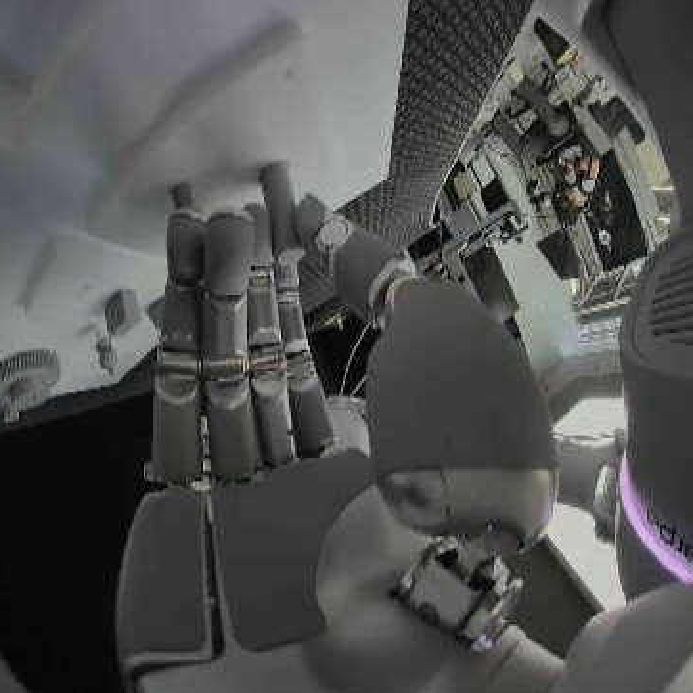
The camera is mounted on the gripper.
[request] From the camera's point of view, is point (286, 209) more than 20 centimetres away? (yes/no)
[reply] no
[request] From the camera's point of view, is point (358, 159) more than 13 centimetres away? (yes/no)
[reply] yes
[request] From the camera's point of view, is point (559, 334) more than 600 centimetres away? (yes/no)
[reply] no
[request] From the camera's point of view, is point (498, 284) more than 58 centimetres away? (yes/no)
[reply] yes
[request] From the camera's point of view, is point (217, 43) more than 3 centimetres away? (yes/no)
[reply] yes
